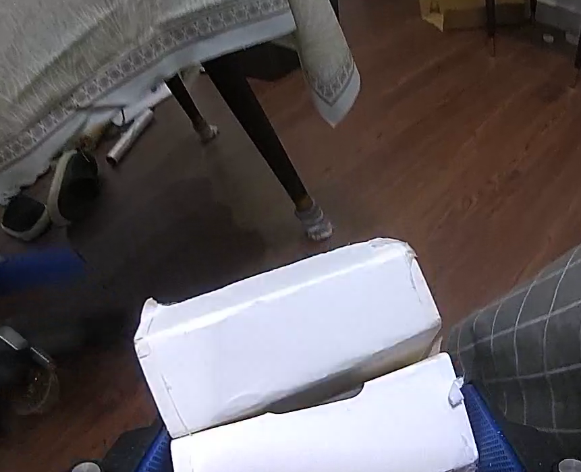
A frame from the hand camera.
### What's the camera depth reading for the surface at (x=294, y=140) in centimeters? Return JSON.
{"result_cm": 104.0}

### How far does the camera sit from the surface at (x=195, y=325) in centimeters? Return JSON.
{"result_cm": 9.5}

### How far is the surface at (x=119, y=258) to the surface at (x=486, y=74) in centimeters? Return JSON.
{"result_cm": 112.7}

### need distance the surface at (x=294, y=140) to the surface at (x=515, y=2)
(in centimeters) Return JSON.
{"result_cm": 105.3}

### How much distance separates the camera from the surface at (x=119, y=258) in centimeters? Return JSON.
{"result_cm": 92.1}

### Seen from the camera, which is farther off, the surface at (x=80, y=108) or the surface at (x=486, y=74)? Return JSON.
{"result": "surface at (x=486, y=74)"}

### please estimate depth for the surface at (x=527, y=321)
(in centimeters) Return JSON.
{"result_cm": 21.5}

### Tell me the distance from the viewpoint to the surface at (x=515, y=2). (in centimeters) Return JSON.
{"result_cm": 120.9}

